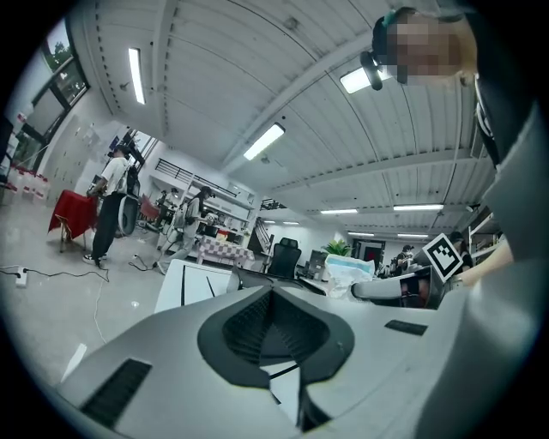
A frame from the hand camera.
Tell me which of the point at 283,175 and the point at 270,181 sits nearer to the lens.
Answer:
Between the point at 283,175 and the point at 270,181, the lens is nearest to the point at 283,175.
I need the actual distance from the point at 286,104 to the point at 283,175, not the on-screen one. Measure in m. A rough figure will do.
Answer:
distance from the point at 286,104 to the point at 283,175 is roughly 2.1 meters
From the camera's point of view, is the point at 286,104 or the point at 355,255 farther away?
Answer:
From the camera's viewpoint, the farther of the point at 355,255 and the point at 286,104 is the point at 355,255.
